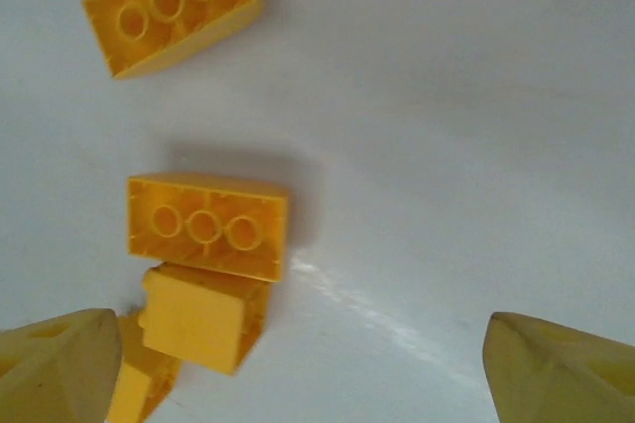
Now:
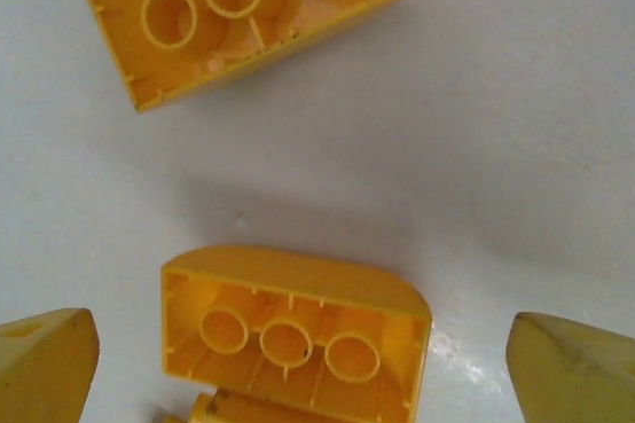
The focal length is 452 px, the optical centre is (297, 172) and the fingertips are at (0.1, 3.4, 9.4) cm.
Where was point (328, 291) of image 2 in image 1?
[228, 188]
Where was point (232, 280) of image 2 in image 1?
[169, 184]
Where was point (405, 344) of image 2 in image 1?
[275, 220]
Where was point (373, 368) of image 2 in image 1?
[256, 240]
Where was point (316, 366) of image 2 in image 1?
[226, 246]
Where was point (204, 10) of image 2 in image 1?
[151, 16]
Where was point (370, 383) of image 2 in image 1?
[255, 250]
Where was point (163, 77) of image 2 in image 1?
[129, 57]
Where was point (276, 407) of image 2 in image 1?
[197, 269]
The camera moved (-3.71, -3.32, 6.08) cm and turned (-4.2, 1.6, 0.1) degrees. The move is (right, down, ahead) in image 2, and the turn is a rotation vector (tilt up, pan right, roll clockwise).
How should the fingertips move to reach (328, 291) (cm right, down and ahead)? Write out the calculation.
Match in image 1: (228, 188)
Lens distortion: small
Corrected for the turn = (228, 188) rotated by (4.2, -1.6, -0.1) degrees = (215, 155)
Disparity in y = 155 - 291 = -136 px
Pixels from centre = 155 - 172 = -17 px
Depth = (focal length * move down - pixels from centre * move ahead) / disparity = (452 * (-3.32) - (-17) * 6.08) / (-136) = (-1500.64 - (-103.36)) / (-136) = -1397.28 / (-136) = 10.3 cm
Right of the camera = (x - centre x) * depth / focal length = (328 - 297) * 10.3 / 452 = 0.7 cm
Down from the camera = (y - centre y) * depth / focal length = (291 - 172) * 10.3 / 452 = 2.7 cm
Offset = (right, down, depth) - fingertips = (0.7, 2.7, 10.3) - (0.1, 3.4, 9.4) = (0.6, -0.7, 0.9) cm
Between the fingers? maybe
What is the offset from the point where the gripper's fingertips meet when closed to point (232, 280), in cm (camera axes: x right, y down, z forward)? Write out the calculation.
Match in image 1: (169, 184)
Lens distortion: small
Corrected for the turn = (169, 184) rotated by (4.2, -1.6, -0.1) degrees = (155, 151)
Disparity in y = 151 - 280 = -129 px
Pixels from centre = 151 - 172 = -21 px
Depth = (focal length * move down - pixels from centre * move ahead) / disparity = (452 * (-3.32) - (-21) * 6.08) / (-129) = (-1500.64 - (-127.68)) / (-129) = -1372.96 / (-129) = 10.6 cm
Right of the camera = (x - centre x) * depth / focal length = (232 - 297) * 10.6 / 452 = -1.5 cm
Down from the camera = (y - centre y) * depth / focal length = (280 - 172) * 10.6 / 452 = 2.5 cm
Offset = (right, down, depth) - fingertips = (-1.5, 2.5, 10.6) - (0.1, 3.4, 9.4) = (-1.6, -0.9, 1.2) cm
Between the fingers? maybe
